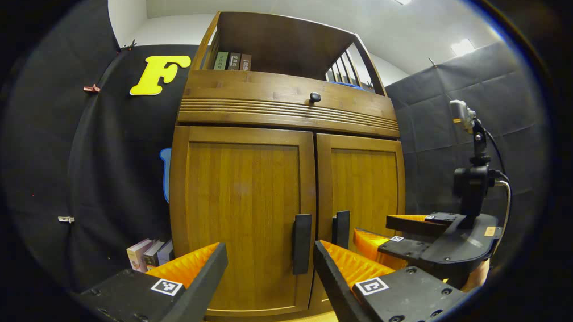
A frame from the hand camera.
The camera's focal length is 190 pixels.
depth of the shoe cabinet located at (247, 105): 13.2 in
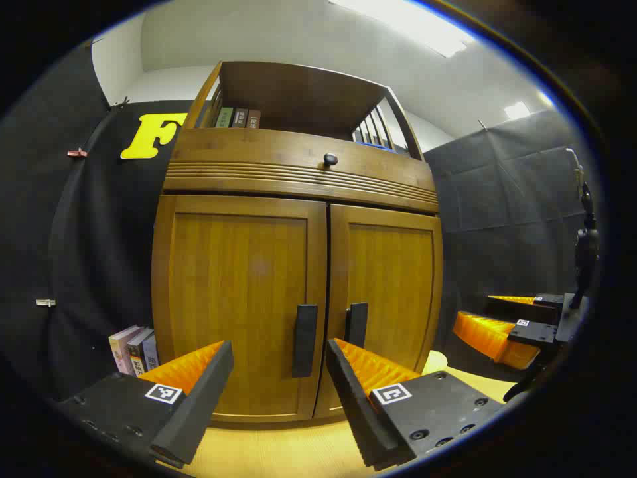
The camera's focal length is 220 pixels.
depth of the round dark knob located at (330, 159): 13.8 in
